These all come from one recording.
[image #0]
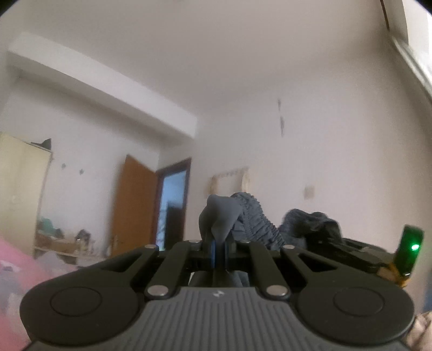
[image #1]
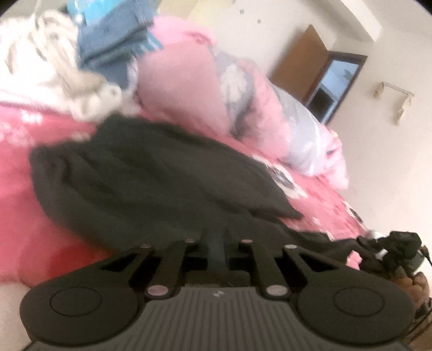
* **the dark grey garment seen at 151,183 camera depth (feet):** 1
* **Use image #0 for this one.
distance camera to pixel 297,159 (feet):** 5
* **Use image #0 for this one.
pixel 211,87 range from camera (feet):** 7
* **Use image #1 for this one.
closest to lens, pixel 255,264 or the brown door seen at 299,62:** pixel 255,264
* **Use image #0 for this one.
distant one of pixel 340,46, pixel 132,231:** pixel 132,231
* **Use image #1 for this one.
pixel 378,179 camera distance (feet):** 4
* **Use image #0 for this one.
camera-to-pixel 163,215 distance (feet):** 9
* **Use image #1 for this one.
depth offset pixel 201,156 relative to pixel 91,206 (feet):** 1
